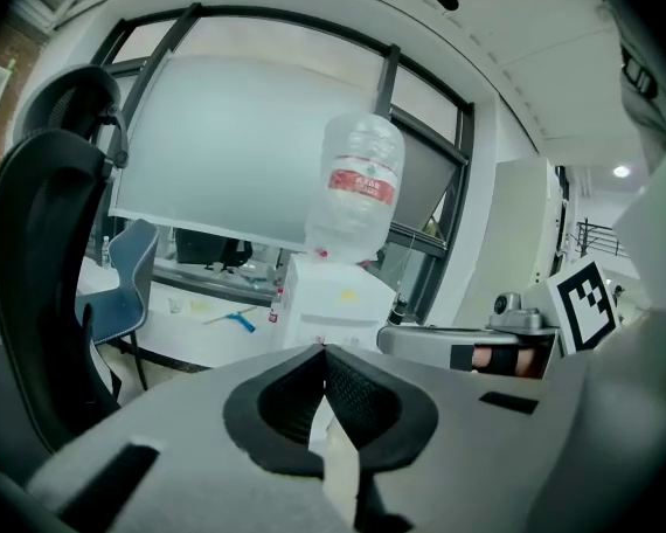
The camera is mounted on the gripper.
What's the range from the camera to the surface at (421, 295) in centimeters?
Answer: Approx. 153.3 cm.
What's the depth of the surface at (208, 261) in this frame in centimeters?
Answer: Approx. 129.1 cm.
Distance of the surface at (208, 261) relative to the surface at (283, 215) in centimeters?
Answer: Approx. 83.7 cm.
Tell me how far into the scene the surface at (185, 258) sits, measured from the camera. Give it in centimeters.
Answer: Approx. 118.6 cm.
camera to the surface at (283, 215) longer than camera to the surface at (347, 305)? Answer yes or no.
Answer: Yes.
Kindly provide the distance between the surface at (400, 332) and the surface at (185, 258). Give it in centimeters.
Answer: Approx. 165.8 cm.
Roughly how far is the surface at (421, 295) from the surface at (422, 369) in the actual scene in centimeters?
Answer: Approx. 166.0 cm.
